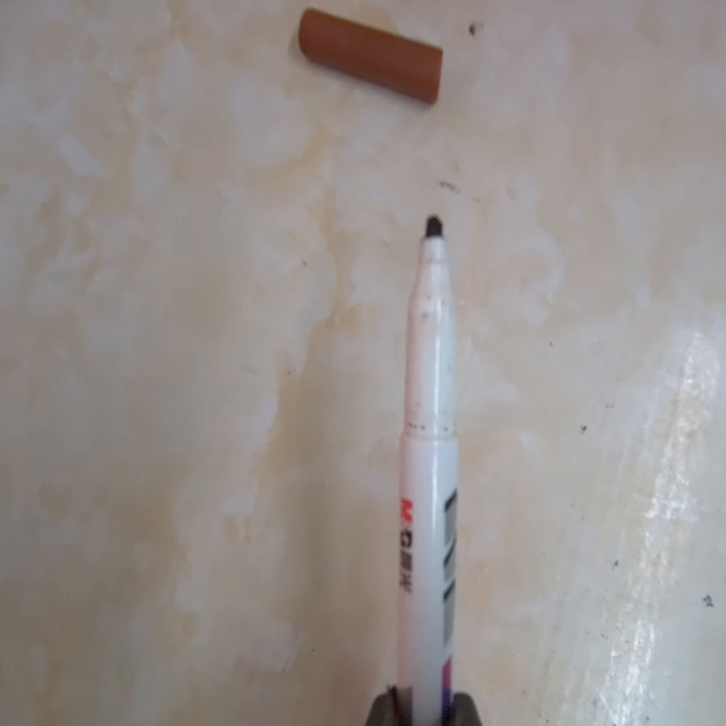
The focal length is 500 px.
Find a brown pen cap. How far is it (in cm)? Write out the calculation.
Location: (370, 53)
Edge pixels: (298, 30), (440, 78)
Size in pixels = sqrt((440 - 298)**2 + (78 - 30)**2) = 150 px
Real size ~ 4.2 cm
Distance = focal length * real size / size in pixels = 500 * 4.2 / 150 = 14.0 cm
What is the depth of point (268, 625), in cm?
13.7
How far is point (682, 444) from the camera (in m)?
0.139
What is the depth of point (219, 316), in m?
0.143
